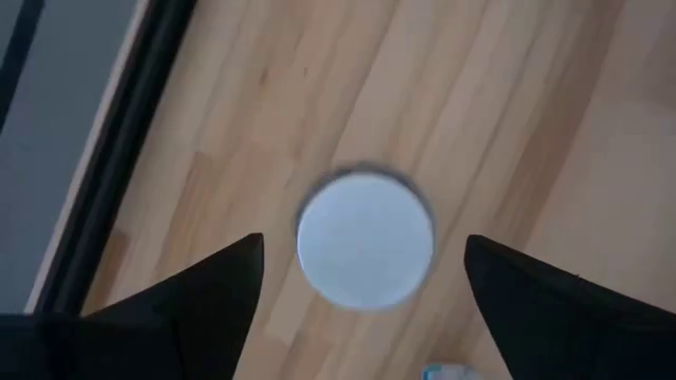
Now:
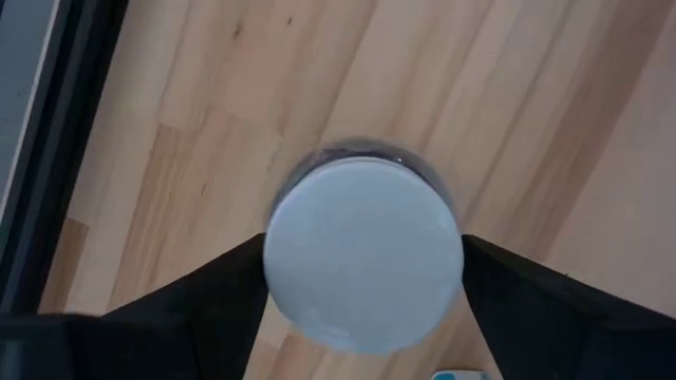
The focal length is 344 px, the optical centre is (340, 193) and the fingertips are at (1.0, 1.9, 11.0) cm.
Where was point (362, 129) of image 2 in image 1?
[364, 155]
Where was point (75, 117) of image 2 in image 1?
[129, 145]
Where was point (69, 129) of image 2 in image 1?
[123, 154]
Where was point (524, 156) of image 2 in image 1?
[497, 178]
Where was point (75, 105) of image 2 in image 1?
[130, 135]
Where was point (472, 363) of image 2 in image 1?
[458, 358]
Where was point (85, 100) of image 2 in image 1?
[137, 132]
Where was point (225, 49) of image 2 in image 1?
[254, 90]
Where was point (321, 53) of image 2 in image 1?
[331, 95]
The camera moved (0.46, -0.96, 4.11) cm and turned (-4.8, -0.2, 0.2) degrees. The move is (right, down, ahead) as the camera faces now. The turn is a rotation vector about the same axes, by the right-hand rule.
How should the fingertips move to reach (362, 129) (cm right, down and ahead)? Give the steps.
Match in image 1: (364, 155)
Lens distortion: small
With the camera's turn undone = (364, 155) rotated by (4.8, 0.2, -0.2) degrees = (365, 125)
Parallax in y = 125 − 129 = -4 px, too small to triangulate
Depth ≈ 19.3 cm
Right of the camera = (x − centre x) × depth / focal length = (362 − 340) × 19.3 / 344 = 1.2 cm
Down from the camera = (y − centre y) × depth / focal length = (129 − 193) × 19.3 / 344 = -3.6 cm
From the fingertips = (right, down, depth) − fingertips = (1.2, -3.6, 19.3) − (1.0, 1.9, 11.0) = (0.2, -5.5, 8.3) cm
Would the fingertips close on that exact spot? no
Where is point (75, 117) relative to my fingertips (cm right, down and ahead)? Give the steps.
Match in image 1: (129, 145)
Lens distortion: small
With the camera's turn undone = (129, 145) rotated by (4.8, 0.2, -0.2) degrees = (127, 116)
Parallax in x = 127 − 75 = 52 px
Pixels from centre = 127 − 340 = -213 px
Depth = (focal length × move right − pixels from centre × move ahead) / parallax = (344 × 0.46 − (-213) × 4.11) / 52 = (158.24 − (-875.43)) / 52 = 1033.67 / 52 = 19.9 cm
Right of the camera ≈ -15.6 cm
Down from the camera ≈ -4.4 cm
From the fingertips = (right, down, depth) − fingertips = (-15.6, -4.4, 19.9) − (1.0, 1.9, 11.0) = (-16.6, -6.3, 8.9) cm
Would the fingertips close on that exact spot? no
